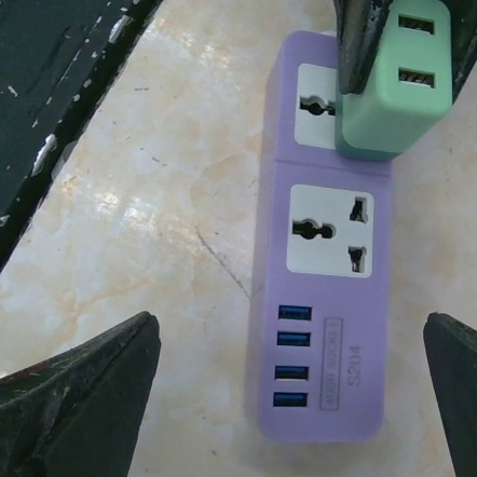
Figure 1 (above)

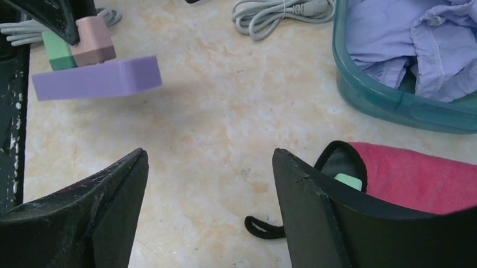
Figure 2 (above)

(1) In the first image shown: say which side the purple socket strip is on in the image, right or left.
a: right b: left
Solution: a
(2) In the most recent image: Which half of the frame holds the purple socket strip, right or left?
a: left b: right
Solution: a
